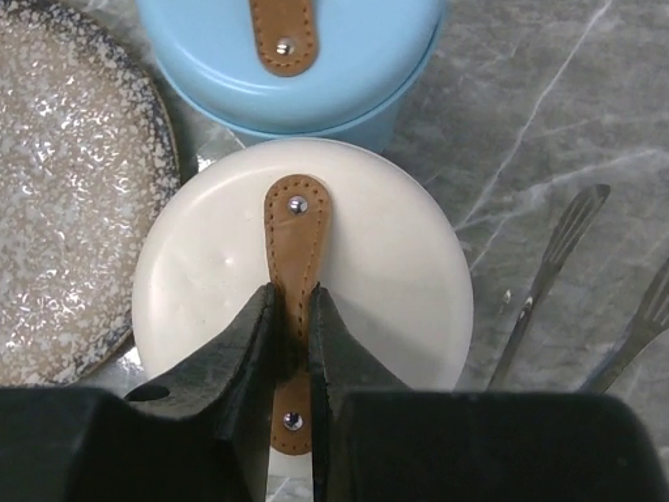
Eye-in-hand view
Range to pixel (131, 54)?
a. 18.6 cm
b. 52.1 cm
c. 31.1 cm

c. 31.1 cm

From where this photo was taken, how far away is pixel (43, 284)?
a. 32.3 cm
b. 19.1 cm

a. 32.3 cm

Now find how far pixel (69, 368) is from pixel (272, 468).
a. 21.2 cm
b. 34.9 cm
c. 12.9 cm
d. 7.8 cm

a. 21.2 cm

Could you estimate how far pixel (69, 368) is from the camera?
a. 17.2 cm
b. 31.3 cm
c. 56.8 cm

b. 31.3 cm

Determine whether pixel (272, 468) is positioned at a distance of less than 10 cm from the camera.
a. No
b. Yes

a. No

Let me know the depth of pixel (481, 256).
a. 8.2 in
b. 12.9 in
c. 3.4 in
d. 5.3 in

b. 12.9 in

